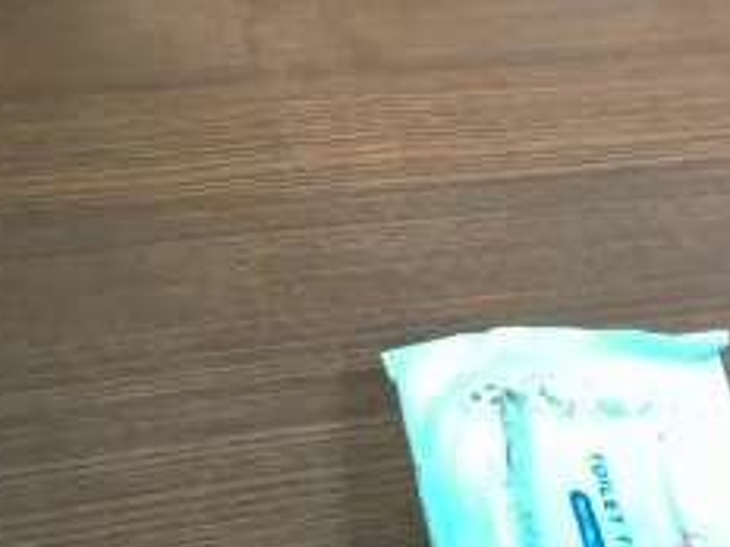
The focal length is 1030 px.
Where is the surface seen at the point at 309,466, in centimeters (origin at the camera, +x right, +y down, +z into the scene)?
(-1.5, 4.9, 25.9)

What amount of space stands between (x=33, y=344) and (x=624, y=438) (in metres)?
0.151

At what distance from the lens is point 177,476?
251 mm

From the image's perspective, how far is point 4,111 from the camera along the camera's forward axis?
0.320m

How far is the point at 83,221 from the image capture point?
29.7cm

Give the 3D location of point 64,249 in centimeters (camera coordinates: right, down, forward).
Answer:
(-8.8, -0.7, 28.9)

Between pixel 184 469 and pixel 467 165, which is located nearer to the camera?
pixel 184 469

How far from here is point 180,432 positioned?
259mm

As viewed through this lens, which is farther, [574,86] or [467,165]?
[574,86]

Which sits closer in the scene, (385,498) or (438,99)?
(385,498)

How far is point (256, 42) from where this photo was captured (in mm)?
359

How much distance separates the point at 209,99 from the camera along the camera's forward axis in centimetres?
33.8

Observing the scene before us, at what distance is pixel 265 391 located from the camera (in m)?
0.271

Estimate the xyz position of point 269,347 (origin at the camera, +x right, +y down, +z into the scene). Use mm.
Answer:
(-27, 20, 280)

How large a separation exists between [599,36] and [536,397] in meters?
0.187

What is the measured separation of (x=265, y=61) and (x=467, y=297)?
0.376 ft

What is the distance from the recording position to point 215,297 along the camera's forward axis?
0.943 ft

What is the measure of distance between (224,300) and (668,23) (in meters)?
0.212

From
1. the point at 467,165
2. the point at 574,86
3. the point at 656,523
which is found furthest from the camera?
the point at 574,86

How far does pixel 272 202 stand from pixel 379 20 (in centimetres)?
10.0

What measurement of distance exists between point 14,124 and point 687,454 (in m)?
0.218

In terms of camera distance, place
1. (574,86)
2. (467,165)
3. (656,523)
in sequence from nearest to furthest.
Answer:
(656,523)
(467,165)
(574,86)

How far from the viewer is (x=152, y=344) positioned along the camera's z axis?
274 millimetres
